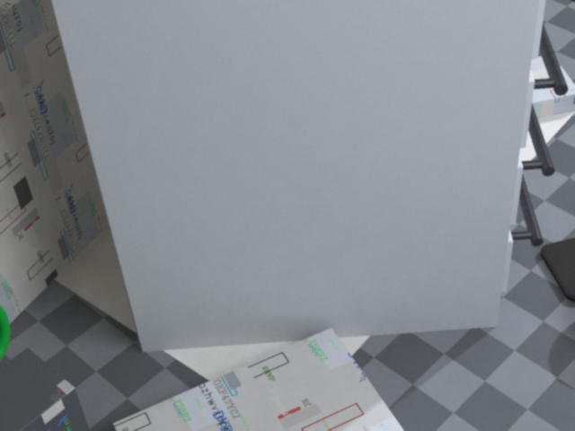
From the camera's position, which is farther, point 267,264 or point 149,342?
point 149,342

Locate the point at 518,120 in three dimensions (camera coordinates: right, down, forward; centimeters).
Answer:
(17.0, -7.0, 75.5)

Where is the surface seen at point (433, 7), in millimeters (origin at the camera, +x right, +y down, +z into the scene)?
(97, -138, 683)

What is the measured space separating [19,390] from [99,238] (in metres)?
0.270

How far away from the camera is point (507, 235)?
2.756 ft

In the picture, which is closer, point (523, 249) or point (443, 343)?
point (443, 343)

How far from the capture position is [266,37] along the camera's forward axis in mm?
694

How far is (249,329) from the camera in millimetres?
910

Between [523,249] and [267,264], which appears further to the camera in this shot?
[523,249]

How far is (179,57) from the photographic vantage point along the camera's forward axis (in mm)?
703

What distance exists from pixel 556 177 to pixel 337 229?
0.332 meters

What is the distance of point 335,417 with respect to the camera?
0.839 m

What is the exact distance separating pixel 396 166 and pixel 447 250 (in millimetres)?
108

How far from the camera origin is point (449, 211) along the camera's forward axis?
818mm

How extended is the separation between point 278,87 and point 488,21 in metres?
0.150

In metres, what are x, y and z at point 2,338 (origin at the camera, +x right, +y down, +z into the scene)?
(-0.249, 0.108, 0.896)

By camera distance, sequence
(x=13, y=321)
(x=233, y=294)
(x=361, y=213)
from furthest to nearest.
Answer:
(x=13, y=321), (x=233, y=294), (x=361, y=213)

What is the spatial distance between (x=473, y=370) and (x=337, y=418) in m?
0.135

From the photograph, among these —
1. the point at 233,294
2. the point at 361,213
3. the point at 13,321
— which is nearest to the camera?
the point at 361,213

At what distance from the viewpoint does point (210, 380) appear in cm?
90.0

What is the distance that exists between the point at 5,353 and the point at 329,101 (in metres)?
0.406

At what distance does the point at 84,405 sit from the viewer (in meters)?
0.889

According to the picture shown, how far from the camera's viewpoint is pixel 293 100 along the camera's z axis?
732mm
